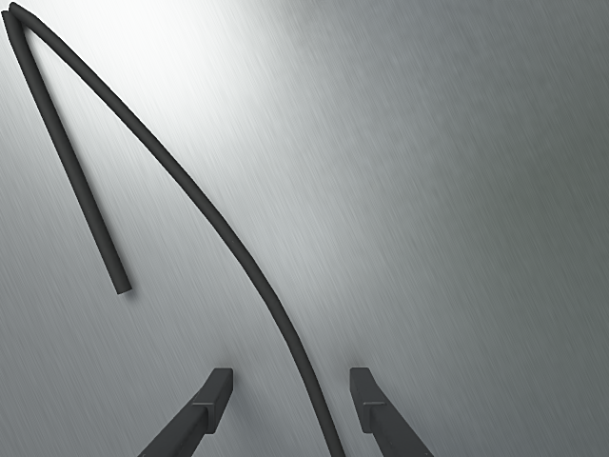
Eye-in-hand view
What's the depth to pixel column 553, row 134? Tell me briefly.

The depth at pixel column 553, row 134 is 169 millimeters.

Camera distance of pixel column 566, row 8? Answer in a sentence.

Pixel column 566, row 8 lies at roughly 170 millimeters from the camera.

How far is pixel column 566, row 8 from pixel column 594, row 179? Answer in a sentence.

In the real scene, pixel column 566, row 8 and pixel column 594, row 179 are separated by 91 millimeters, point to point.

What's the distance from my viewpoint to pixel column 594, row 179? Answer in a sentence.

The estimated depth of pixel column 594, row 179 from the camera is 169 millimeters.

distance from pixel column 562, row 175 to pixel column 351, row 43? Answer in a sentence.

The Euclidean distance from pixel column 562, row 175 to pixel column 351, row 43 measures 130 millimeters.

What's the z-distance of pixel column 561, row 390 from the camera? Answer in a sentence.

Pixel column 561, row 390 appears at a camera distance of 167 millimeters.

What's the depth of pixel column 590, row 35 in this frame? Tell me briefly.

The depth of pixel column 590, row 35 is 170 millimeters.

